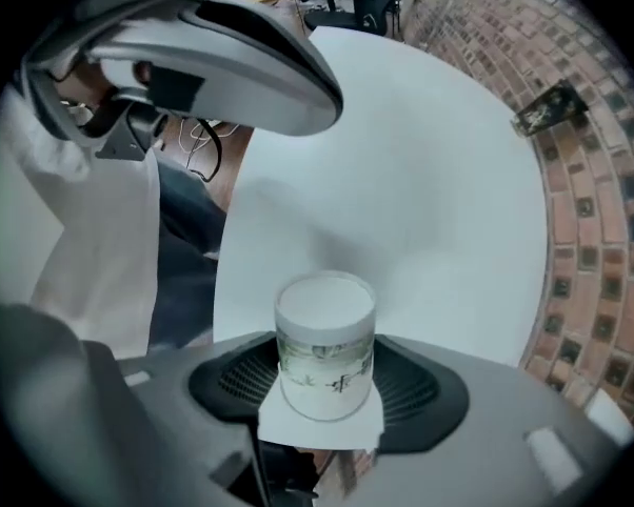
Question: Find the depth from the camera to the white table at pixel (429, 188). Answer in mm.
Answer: 159 millimeters

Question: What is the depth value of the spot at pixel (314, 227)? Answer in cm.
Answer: 16.2 centimeters

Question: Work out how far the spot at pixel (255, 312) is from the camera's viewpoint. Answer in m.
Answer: 0.163 meters

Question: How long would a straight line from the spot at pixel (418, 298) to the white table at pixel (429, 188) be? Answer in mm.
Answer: 131 millimeters

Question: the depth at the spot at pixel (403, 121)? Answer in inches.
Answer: 6.3 inches

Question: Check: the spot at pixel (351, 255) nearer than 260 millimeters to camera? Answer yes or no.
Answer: yes

